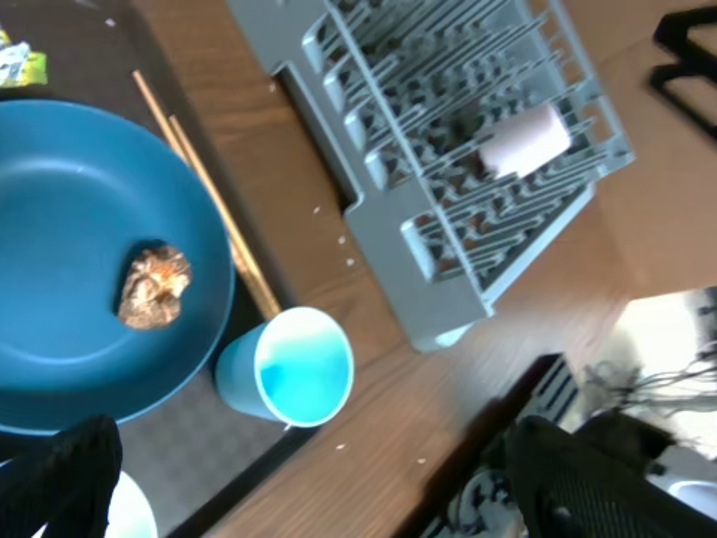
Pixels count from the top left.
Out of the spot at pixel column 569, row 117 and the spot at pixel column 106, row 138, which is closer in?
Of the spot at pixel column 106, row 138 and the spot at pixel column 569, row 117, the one nearer the lens is the spot at pixel column 106, row 138.
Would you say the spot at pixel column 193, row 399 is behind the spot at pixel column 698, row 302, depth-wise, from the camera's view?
No.
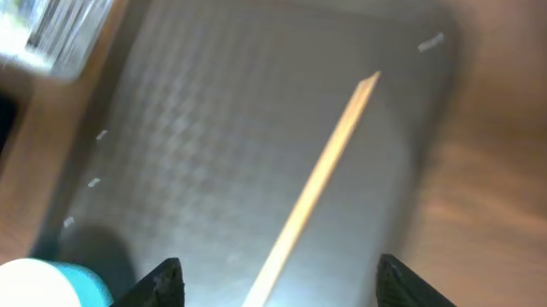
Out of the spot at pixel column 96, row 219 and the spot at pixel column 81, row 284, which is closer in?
Of the spot at pixel column 81, row 284 and the spot at pixel column 96, row 219, the one nearer the lens is the spot at pixel column 81, row 284.
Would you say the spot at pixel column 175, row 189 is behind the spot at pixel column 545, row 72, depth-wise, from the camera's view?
Yes.
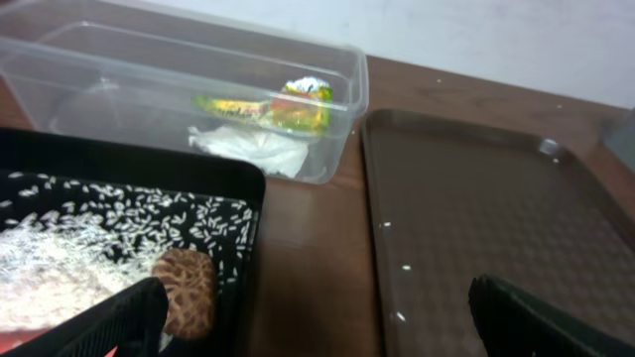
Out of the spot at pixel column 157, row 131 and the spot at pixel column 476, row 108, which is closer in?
Of the spot at pixel column 476, row 108 and the spot at pixel column 157, row 131, the one nearer the lens is the spot at pixel column 157, row 131.
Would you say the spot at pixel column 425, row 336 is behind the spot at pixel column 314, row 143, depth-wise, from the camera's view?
No.
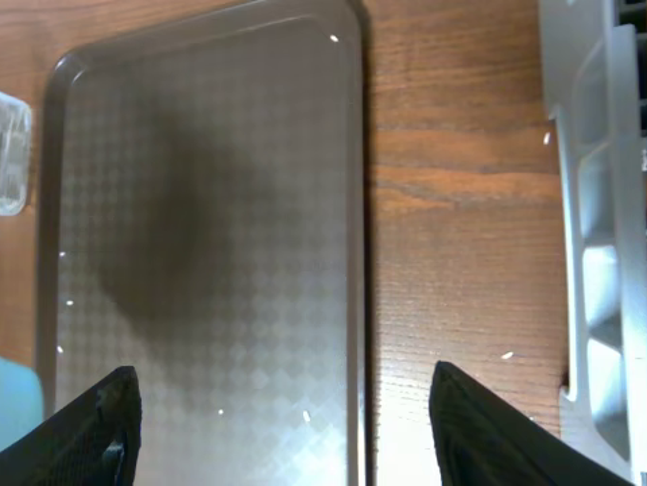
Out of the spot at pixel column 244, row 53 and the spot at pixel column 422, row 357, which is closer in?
Of the spot at pixel column 422, row 357 and the spot at pixel column 244, row 53, the one nearer the lens is the spot at pixel column 422, row 357.
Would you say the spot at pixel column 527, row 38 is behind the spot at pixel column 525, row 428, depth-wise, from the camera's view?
Yes.
